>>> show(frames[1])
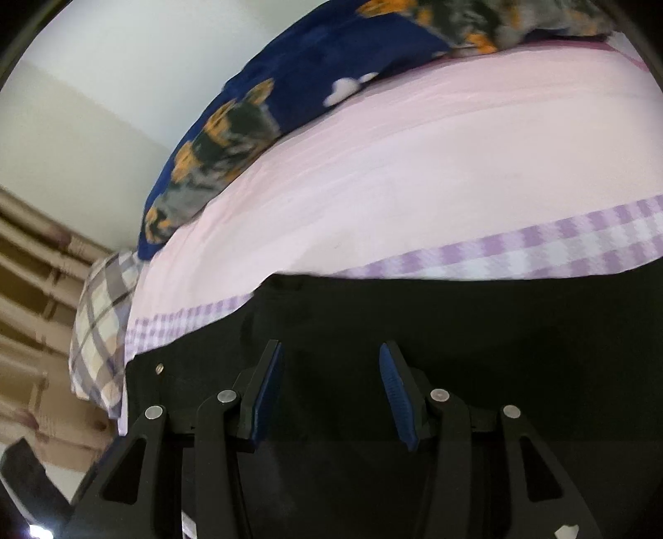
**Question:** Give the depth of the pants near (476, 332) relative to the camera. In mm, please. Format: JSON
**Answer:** {"result_mm": 107}

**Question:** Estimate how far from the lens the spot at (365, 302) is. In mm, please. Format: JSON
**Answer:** {"result_mm": 146}

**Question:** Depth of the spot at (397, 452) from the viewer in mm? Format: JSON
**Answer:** {"result_mm": 102}

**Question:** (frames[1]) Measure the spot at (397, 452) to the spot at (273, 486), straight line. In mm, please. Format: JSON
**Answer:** {"result_mm": 84}

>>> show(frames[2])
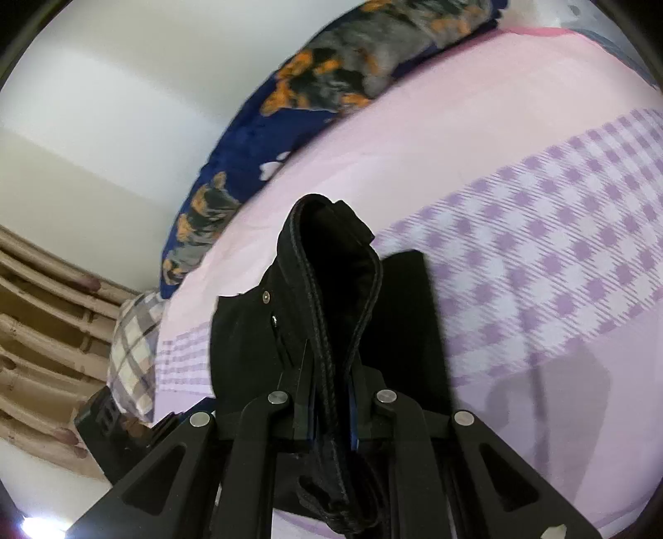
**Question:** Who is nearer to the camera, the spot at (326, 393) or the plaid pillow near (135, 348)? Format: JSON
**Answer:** {"result": "spot at (326, 393)"}

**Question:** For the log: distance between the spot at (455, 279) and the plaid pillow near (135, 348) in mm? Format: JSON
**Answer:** {"result_mm": 955}

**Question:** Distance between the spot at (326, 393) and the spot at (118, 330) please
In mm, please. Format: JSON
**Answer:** {"result_mm": 1104}

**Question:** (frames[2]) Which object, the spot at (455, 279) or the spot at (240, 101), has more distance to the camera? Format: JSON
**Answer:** {"result": "spot at (240, 101)"}

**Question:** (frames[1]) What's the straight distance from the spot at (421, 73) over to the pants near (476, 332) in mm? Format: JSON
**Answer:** {"result_mm": 287}

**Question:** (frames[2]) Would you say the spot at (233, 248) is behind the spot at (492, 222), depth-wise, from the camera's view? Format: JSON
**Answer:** {"result": true}

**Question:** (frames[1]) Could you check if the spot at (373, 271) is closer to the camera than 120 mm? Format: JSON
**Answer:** {"result": false}

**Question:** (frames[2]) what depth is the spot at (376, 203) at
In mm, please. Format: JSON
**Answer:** {"result_mm": 236}

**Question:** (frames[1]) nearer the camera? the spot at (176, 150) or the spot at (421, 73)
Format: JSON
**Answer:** {"result": "spot at (421, 73)"}

